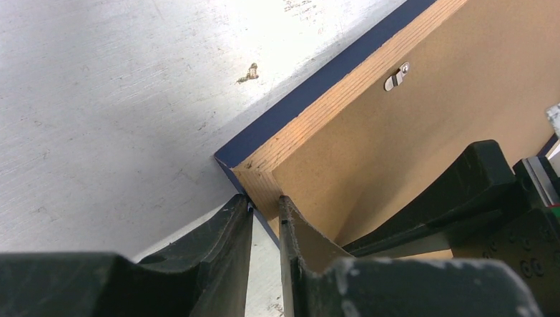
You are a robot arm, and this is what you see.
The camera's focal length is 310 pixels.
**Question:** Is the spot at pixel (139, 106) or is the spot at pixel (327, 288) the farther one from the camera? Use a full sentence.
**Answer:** Ranking the spot at pixel (139, 106) and the spot at pixel (327, 288) by depth, the farther comes out as the spot at pixel (139, 106).

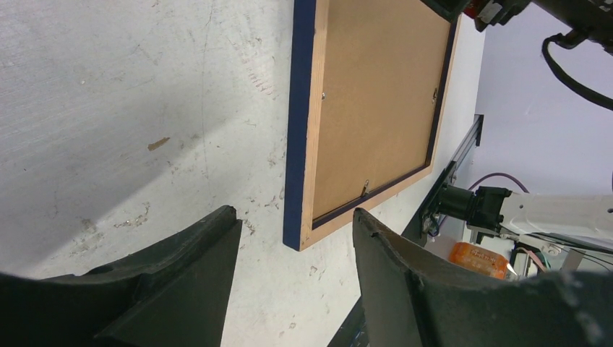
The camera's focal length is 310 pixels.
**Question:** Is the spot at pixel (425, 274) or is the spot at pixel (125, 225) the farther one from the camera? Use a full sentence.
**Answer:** Ranking the spot at pixel (425, 274) and the spot at pixel (125, 225) by depth, the farther comes out as the spot at pixel (125, 225).

